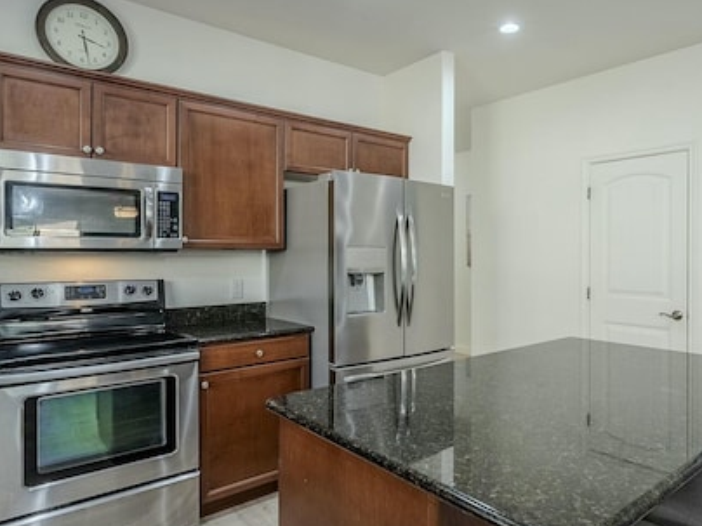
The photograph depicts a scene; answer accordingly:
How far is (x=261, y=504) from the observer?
2820 mm

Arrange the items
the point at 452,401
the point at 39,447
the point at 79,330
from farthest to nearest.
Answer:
the point at 79,330 > the point at 39,447 > the point at 452,401

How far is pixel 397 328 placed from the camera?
3.07 meters

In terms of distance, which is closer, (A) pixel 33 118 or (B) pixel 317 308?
(A) pixel 33 118

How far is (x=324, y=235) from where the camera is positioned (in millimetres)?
2893

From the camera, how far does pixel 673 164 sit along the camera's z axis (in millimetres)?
3232

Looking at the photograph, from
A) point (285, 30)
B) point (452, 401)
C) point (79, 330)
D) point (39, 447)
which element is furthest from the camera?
point (285, 30)

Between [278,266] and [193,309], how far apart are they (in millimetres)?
556

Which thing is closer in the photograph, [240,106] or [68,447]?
[68,447]

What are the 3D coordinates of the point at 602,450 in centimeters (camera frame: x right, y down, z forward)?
(55, 41, 108)

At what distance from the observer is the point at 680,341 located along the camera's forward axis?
3203mm

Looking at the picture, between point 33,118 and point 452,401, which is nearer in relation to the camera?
point 452,401

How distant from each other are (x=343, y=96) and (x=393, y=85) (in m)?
0.41

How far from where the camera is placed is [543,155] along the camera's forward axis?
4.07 m

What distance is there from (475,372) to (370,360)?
1193mm

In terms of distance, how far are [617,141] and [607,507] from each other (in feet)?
11.0

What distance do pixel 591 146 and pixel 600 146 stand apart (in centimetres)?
7

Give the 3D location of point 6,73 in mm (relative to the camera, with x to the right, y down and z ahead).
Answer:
(-1470, -821, 2411)

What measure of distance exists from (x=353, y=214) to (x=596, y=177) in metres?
2.03

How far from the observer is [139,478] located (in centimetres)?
244

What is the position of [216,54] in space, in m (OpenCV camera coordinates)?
(-0.82, -1.30, 3.31)

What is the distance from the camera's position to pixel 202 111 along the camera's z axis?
2.88 metres

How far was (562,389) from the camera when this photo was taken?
61.7 inches
